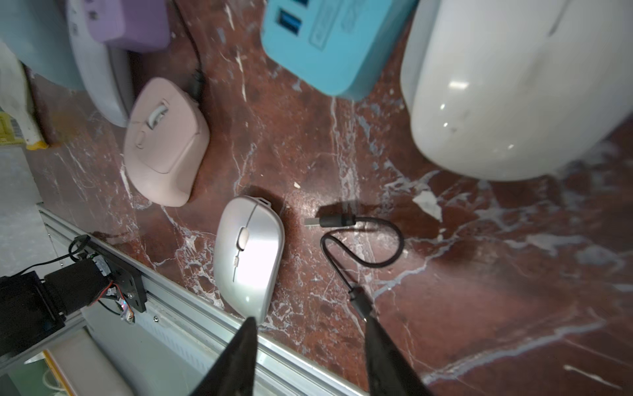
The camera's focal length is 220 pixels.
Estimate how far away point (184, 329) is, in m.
0.296
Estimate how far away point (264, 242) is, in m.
0.153
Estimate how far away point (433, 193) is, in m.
0.112
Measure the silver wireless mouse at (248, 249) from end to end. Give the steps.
True size ≈ 9.6 cm
Edges: (235, 311), (259, 197)
Size in the image = √((259 − 235)² + (311 − 197)²) = 116 px
